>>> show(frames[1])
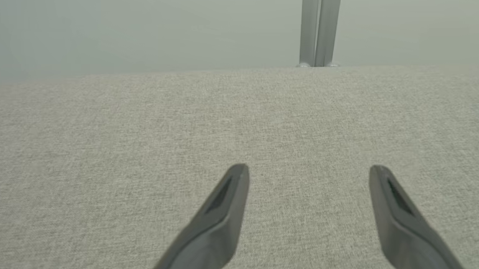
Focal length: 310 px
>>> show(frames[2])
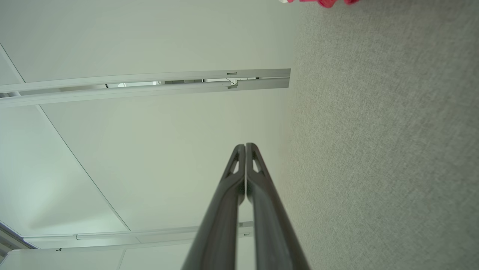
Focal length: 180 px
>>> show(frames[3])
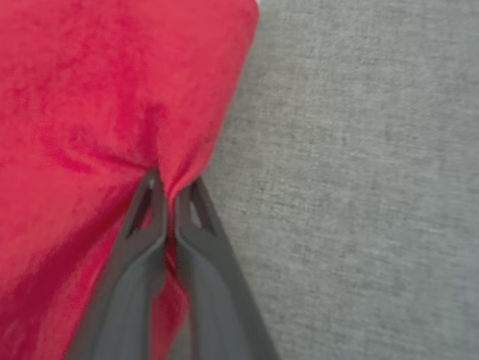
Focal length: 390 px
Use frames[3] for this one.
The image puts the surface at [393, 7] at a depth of 14.6 centimeters.
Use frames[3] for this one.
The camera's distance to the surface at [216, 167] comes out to 12.2 centimeters.
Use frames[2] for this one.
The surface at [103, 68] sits 64.7 centimeters from the camera.
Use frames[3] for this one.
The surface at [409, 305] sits 11.1 centimeters from the camera.
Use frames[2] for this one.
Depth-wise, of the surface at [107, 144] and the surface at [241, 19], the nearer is the surface at [241, 19].
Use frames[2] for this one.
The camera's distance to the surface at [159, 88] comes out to 69.4 centimeters.
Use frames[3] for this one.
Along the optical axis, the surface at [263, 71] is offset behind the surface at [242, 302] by 6.7 centimeters.
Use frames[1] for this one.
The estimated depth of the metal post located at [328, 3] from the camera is 59.6 centimeters.
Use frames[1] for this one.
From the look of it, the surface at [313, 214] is 17.4 centimeters from the camera.
